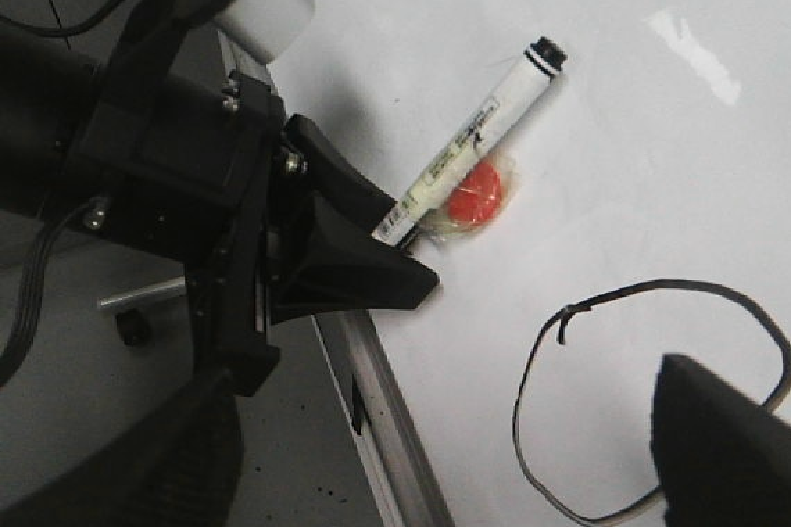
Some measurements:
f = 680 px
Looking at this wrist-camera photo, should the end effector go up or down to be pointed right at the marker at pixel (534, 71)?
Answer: up
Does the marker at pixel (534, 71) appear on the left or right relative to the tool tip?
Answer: right
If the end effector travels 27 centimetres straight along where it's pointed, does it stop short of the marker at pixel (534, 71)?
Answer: No
